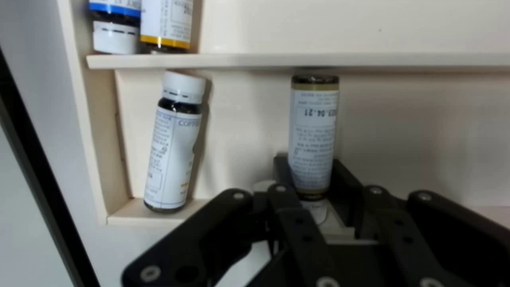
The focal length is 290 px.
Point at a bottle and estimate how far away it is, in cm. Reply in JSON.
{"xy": [177, 111], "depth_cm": 15.1}
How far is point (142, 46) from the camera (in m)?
0.147
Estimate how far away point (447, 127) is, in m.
0.166
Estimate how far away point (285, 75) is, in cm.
16.4
